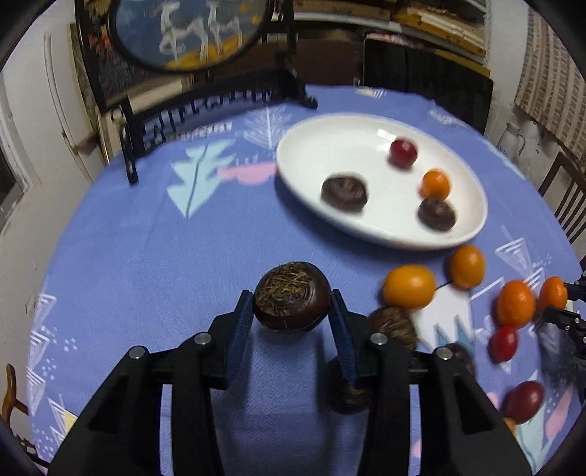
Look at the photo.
**Question:** Depth estimate for the white plate, please. (in millimetres) No need to be exact. Format: JSON
**Answer:** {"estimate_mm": 282}

**Question:** Depth estimate for the dark brown round fruit @ (292,296), please. (in millimetres) No need to be exact. Format: JSON
**Answer:** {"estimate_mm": 105}

**Question:** Depth estimate for the small orange fruit @ (410,286), please. (in millimetres) No need to be exact. Format: JSON
**Answer:** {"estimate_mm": 137}

**Question:** How far is the dark brown round fruit @ (292,296) to the small orange fruit @ (410,286), in millimetres? No need to be exact. Format: JSON
**Answer:** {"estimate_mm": 87}

**Question:** Is the breadth of the dark brown round fruit @ (292,296) smaller than 90 mm? Format: JSON
**Answer:** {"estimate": true}

